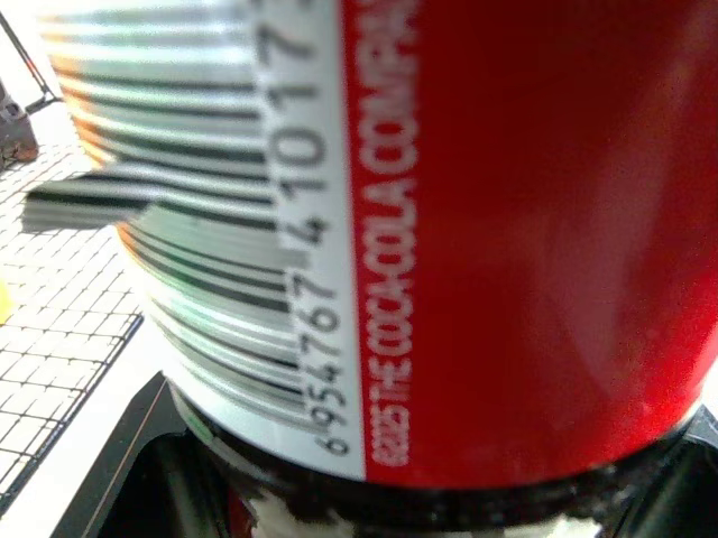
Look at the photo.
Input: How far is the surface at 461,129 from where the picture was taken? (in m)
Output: Somewhere near 0.037 m.
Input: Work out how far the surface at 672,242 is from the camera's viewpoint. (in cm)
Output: The depth is 4.4 cm.
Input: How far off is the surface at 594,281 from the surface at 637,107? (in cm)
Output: Estimated: 1.7 cm.
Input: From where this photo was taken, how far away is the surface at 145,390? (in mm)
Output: 69 mm or so.
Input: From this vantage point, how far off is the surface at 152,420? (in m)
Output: Close to 0.064 m.
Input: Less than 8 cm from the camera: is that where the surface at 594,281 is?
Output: yes
